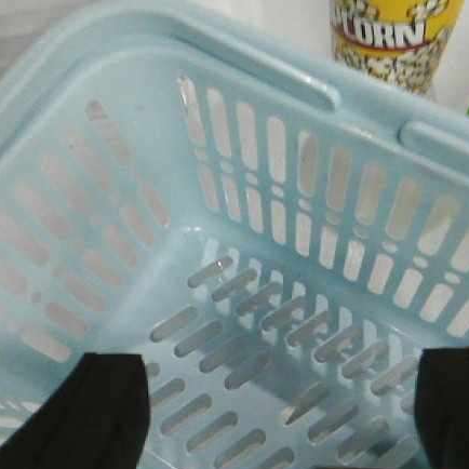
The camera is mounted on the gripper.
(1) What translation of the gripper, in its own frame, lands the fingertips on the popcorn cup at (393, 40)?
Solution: Right by 81 mm, up by 75 mm, forward by 306 mm.
